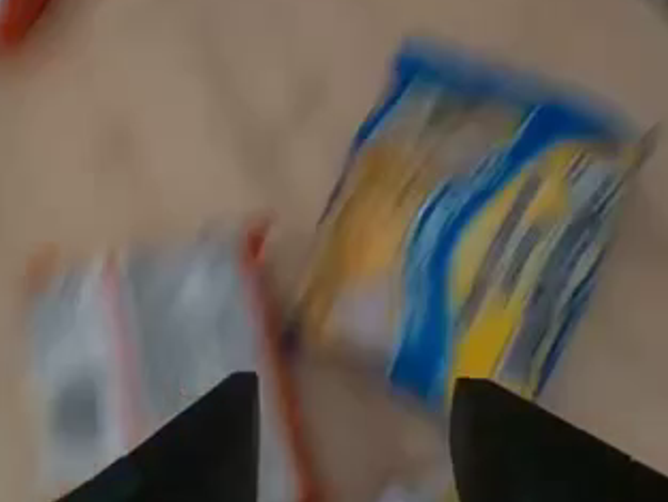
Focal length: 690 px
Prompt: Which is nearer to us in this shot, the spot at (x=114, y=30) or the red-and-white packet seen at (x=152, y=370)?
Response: Closer: the red-and-white packet seen at (x=152, y=370)

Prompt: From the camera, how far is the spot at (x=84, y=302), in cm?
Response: 28.5 cm, roughly.

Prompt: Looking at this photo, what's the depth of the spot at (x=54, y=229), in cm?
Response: About 34.0 cm from the camera.

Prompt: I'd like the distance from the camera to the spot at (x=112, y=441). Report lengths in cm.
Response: The camera is 26.0 cm from the spot at (x=112, y=441).

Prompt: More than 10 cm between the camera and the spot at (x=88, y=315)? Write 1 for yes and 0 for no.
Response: 1

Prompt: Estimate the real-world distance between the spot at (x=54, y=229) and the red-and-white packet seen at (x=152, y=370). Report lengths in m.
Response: ~0.115 m

